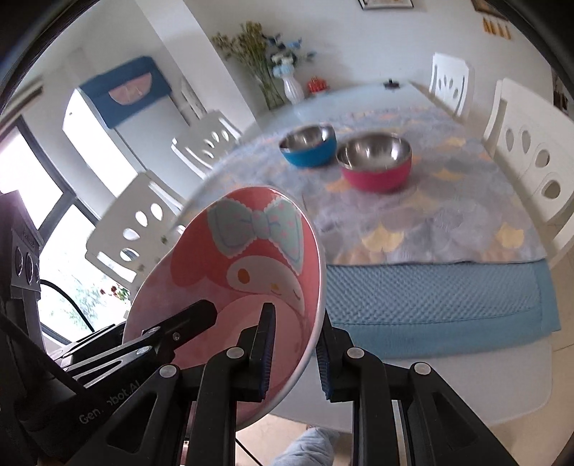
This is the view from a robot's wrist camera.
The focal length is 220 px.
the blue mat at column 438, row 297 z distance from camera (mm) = 192
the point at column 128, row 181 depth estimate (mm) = 1025
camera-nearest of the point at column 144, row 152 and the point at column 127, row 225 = point at column 127, row 225
